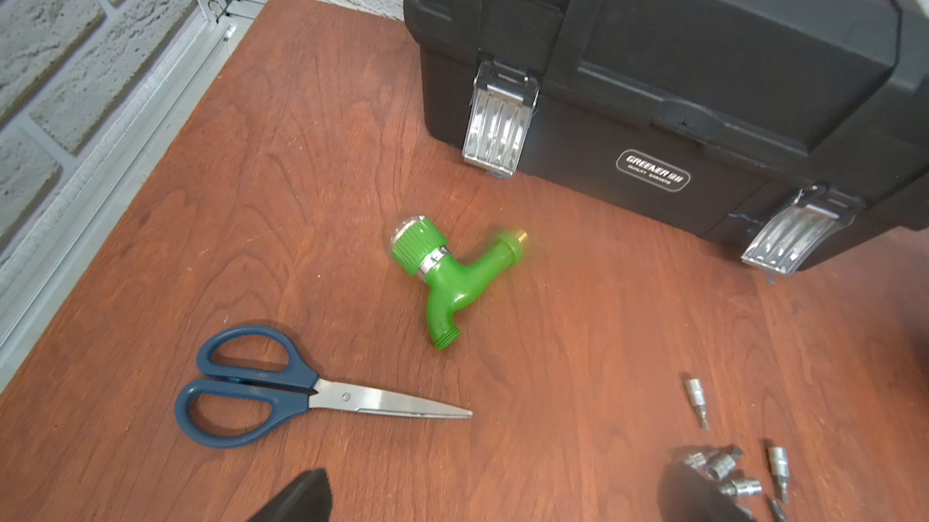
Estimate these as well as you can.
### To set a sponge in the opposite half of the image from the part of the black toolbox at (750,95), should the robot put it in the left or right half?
Left

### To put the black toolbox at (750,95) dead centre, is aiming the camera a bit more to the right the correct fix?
Yes

